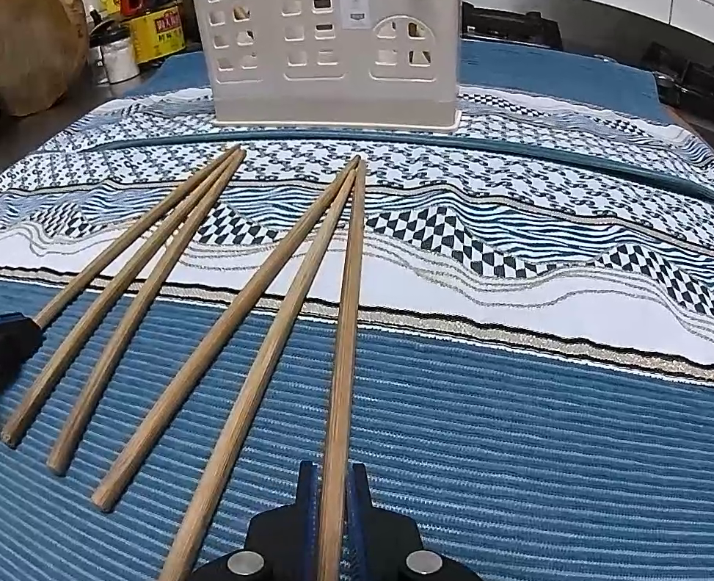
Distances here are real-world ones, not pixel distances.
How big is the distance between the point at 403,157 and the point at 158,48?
717 mm

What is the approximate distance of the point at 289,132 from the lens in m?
0.314

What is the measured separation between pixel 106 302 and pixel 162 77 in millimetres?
496

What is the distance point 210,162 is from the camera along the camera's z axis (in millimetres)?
293

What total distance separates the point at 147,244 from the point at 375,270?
121mm

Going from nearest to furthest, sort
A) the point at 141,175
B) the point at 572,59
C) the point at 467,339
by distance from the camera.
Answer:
the point at 467,339
the point at 141,175
the point at 572,59

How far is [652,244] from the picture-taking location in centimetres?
21.0

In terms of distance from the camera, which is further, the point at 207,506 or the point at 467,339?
the point at 467,339

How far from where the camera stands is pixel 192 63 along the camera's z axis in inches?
21.93

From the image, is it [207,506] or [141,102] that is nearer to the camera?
[207,506]

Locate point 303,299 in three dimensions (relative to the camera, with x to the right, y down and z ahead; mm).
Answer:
(-22, 3, 184)

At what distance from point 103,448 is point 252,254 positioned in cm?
11.2

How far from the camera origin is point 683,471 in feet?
0.385

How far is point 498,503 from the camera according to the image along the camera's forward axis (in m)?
0.118

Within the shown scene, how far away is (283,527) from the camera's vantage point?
3.25 inches

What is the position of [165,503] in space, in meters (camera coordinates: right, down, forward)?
(-0.060, 0.065, 0.120)

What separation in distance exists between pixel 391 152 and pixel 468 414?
0.635ft

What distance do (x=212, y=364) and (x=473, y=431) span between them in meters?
0.097

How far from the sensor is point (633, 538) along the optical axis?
0.104 meters

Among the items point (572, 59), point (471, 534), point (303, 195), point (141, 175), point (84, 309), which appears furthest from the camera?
point (572, 59)

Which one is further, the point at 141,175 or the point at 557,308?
the point at 141,175

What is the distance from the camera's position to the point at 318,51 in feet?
0.921

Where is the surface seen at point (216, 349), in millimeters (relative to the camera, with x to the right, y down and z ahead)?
(-53, 22, 164)
